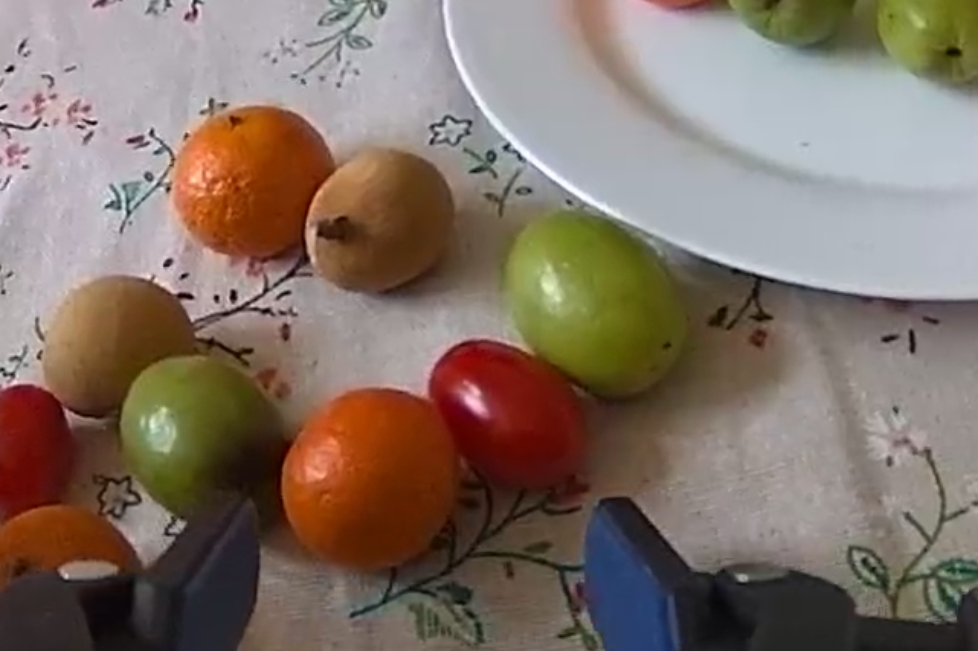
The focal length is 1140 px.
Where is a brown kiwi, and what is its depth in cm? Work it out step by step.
Pixel: (385, 215)
Endpoints: (307, 220), (453, 220)
Size in the image = 453 - 307 = 146 px
Physical size ≈ 2.8 cm
Distance = focal length · physical size / size in the image = 1140 · 2.8 / 146 = 21.9 cm
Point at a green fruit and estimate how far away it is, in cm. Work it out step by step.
Pixel: (597, 305)
Endpoints: (513, 244), (677, 359)
Size in the image = √((677 - 513)² + (359 - 244)²) = 200 px
Physical size ≈ 3.4 cm
Distance = focal length · physical size / size in the image = 1140 · 3.4 / 200 = 19.4 cm
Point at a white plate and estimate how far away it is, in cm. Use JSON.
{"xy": [817, 168], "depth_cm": 21.4}
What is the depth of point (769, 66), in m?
0.237
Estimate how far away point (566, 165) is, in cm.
21.3
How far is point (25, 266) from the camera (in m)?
0.261
